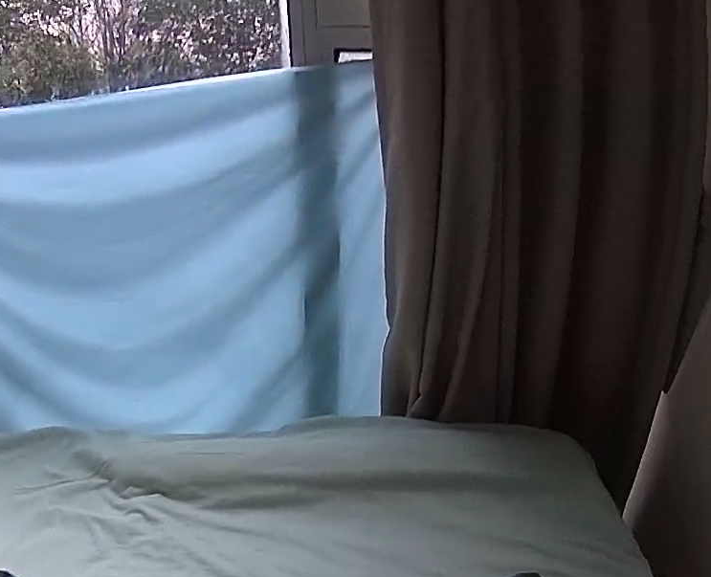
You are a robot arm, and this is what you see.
Question: please estimate depth for point <651, 492>
Measure in cm.
Answer: 98.4 cm

Question: Tell me: point <10, 12> or point <135, 562>, which is nearer the camera?
Answer: point <135, 562>

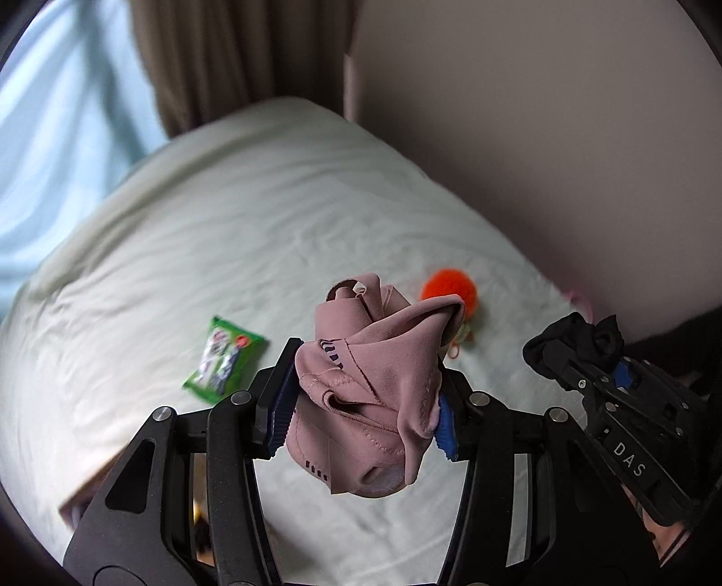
Question: please estimate depth for point <223, 70>
Measure in cm.
Answer: 45.3 cm

Question: Tell me: point <460, 155> or point <453, 374>, which is nearer the camera?
Answer: point <453, 374>

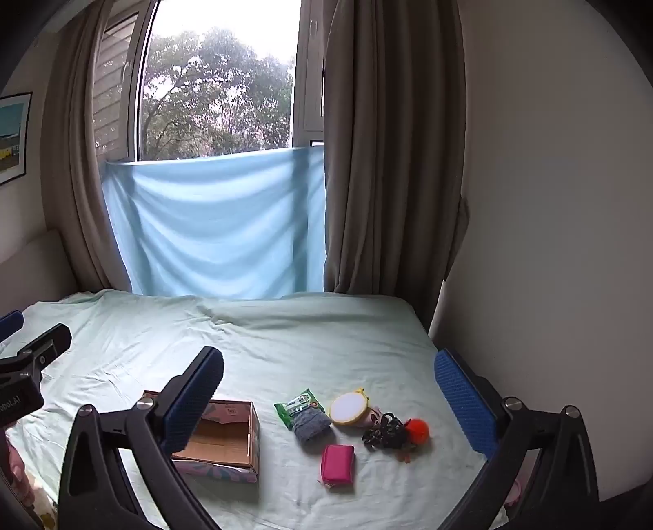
Question: please estimate depth for point <369, 395>
Measure in cm.
Answer: 63.2 cm

Question: Tell me: point <385, 223> or point <365, 85>, which is nearer the camera?
Answer: point <365, 85>

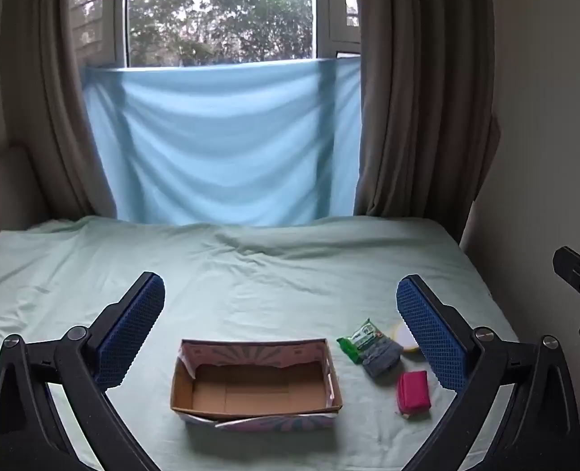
Question: please estimate depth for point <72, 98>
Measure in cm.
Answer: 75.4 cm

Question: Tell me: point <271, 191> or point <174, 357>, which is nearer the camera?
Answer: point <174, 357>

